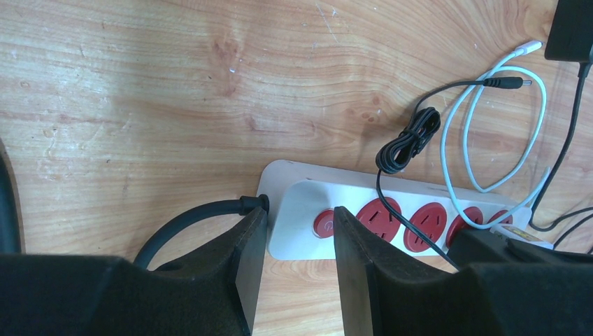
- The round red switch located at [324, 220] is on the left or the right of the end effector? Tell me briefly.
- For the round red switch located at [324, 220], it's right.
- Based on this wrist cam shot, is the black adapter plug located at [569, 45] left of where the TCP is now?
- No
- Is the white power strip on the gripper's line, within 30 mm?
- Yes
- From the tips of the fingers, how far forward along the approach axis is the black adapter plug located at [569, 45]? I need it in mm. A rough figure will do. Tell me briefly.
- Around 137 mm forward.
